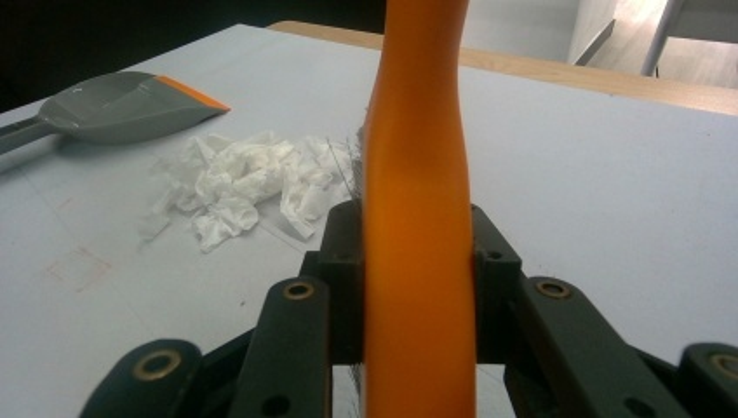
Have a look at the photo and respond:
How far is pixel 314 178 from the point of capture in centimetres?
29.1

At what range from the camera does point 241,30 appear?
62.7cm

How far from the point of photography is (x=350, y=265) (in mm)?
77

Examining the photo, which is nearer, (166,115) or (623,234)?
(623,234)

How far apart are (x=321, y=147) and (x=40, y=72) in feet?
1.708

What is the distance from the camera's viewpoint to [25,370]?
20.3 cm

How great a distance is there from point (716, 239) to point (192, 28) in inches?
29.75

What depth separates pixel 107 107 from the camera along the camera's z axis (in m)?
0.456

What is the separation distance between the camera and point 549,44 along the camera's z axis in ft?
5.123

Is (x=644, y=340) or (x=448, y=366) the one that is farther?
(x=644, y=340)

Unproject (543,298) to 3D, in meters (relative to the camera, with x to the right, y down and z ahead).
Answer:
(0.032, 0.016, 0.068)

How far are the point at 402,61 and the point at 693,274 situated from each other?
22.0 cm

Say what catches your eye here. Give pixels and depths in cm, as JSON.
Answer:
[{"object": "orange handle", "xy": [418, 218], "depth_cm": 8.0}]

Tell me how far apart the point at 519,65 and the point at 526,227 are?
11.71 inches

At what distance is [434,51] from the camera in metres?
0.079

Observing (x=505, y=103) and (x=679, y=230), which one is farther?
(x=505, y=103)

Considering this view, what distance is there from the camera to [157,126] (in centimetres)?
37.5

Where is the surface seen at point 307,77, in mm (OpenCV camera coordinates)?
(-74, -158, 455)
